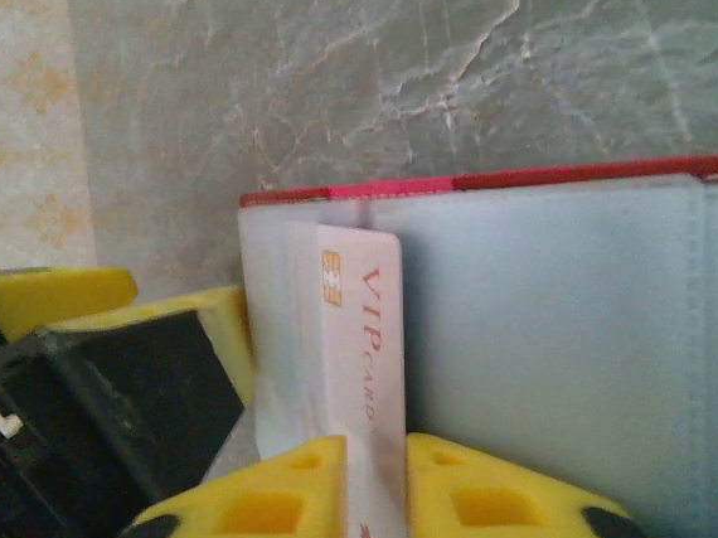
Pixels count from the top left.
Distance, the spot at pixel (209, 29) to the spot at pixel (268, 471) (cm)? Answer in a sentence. They're about 16.5 centimetres apart.
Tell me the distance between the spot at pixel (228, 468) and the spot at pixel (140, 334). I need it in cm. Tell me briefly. About 13.6 centimetres apart.
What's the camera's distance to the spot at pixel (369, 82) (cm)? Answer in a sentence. That's 10.8 centimetres.
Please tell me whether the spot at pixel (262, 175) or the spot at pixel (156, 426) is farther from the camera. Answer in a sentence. The spot at pixel (262, 175) is the farther one.
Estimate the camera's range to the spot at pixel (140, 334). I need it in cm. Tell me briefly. Somewhere near 12.7 centimetres.
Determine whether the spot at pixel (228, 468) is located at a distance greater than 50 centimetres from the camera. no
